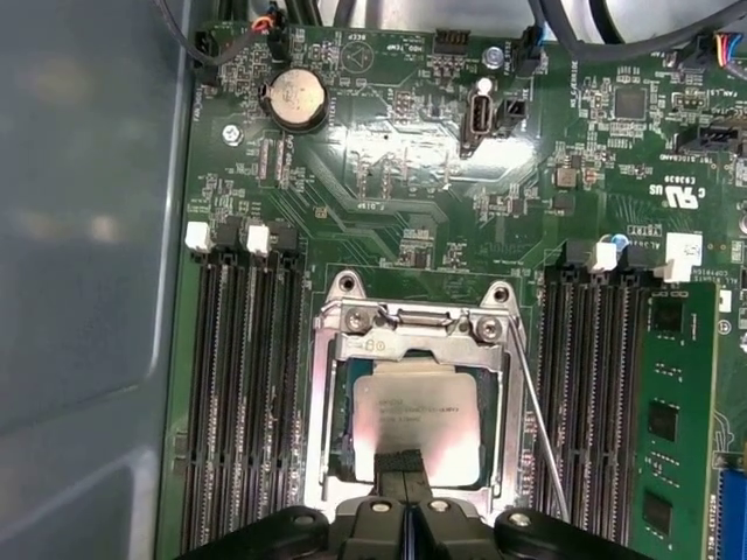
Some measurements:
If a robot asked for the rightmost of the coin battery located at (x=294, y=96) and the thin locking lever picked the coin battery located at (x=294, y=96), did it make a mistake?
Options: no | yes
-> yes
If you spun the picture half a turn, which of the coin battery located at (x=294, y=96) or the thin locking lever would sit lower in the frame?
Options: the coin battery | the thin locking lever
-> the coin battery
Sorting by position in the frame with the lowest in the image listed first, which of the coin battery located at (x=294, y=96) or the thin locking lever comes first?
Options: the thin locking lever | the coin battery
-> the thin locking lever
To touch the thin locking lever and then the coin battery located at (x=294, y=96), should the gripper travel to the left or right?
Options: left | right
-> left
